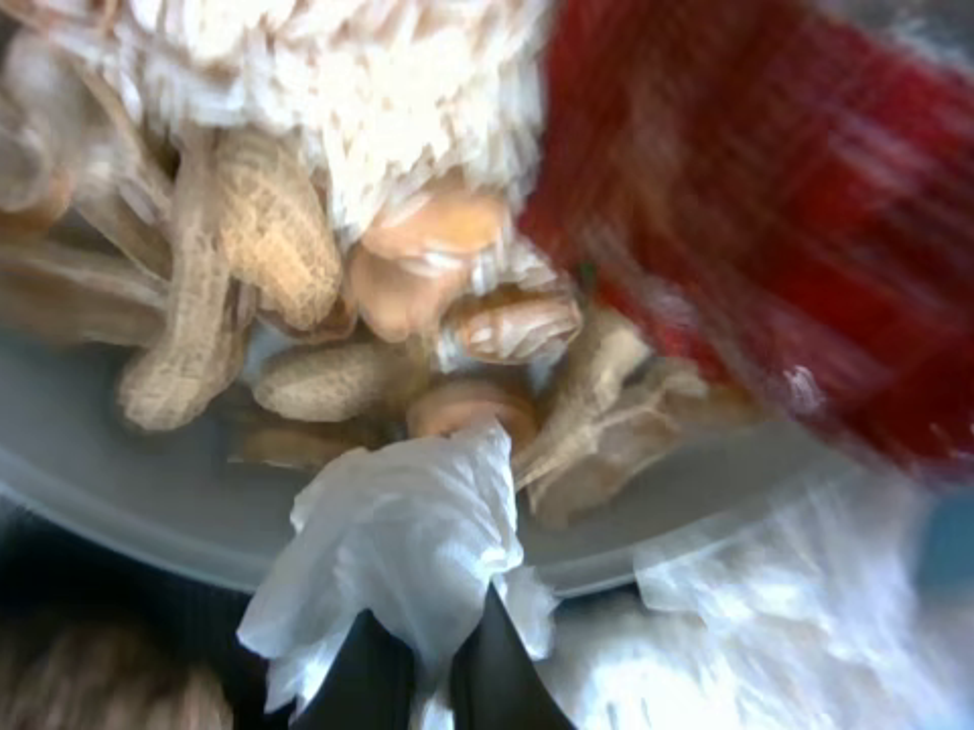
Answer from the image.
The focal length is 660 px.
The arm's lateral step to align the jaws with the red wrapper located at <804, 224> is 35 mm right.
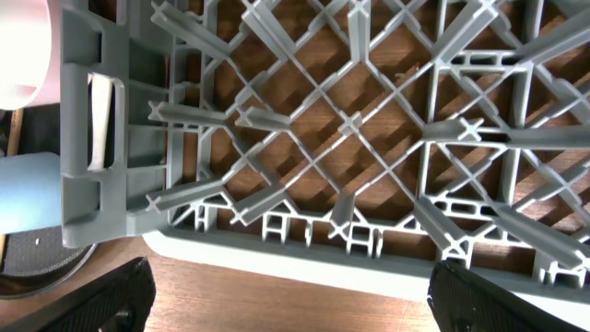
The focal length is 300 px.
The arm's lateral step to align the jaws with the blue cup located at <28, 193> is 230 mm left.
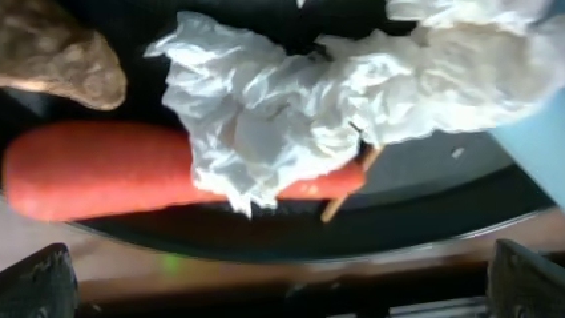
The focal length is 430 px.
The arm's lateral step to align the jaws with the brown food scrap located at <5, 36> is 72 mm left.
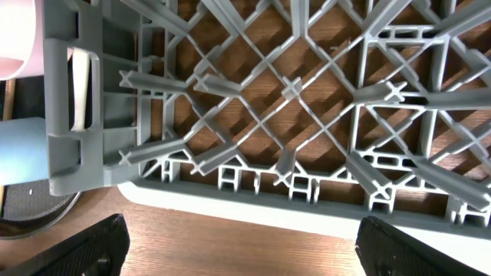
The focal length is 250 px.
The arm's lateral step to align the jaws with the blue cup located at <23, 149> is 230 mm left.
